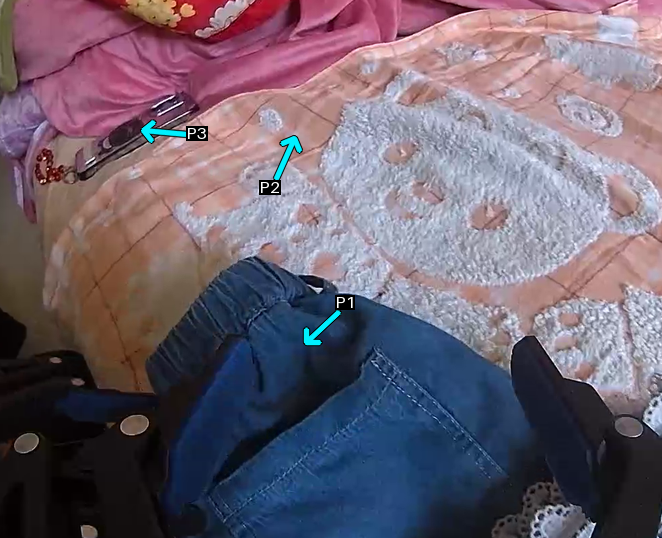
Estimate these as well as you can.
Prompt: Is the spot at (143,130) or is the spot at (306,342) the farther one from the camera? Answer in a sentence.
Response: Of the spot at (143,130) and the spot at (306,342), the one farther from the camera is the spot at (143,130).

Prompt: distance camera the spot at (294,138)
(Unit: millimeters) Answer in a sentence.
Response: The spot at (294,138) sits 338 mm from the camera.

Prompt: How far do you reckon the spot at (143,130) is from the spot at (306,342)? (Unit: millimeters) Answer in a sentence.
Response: The real-world distance between the spot at (143,130) and the spot at (306,342) is approximately 365 mm.

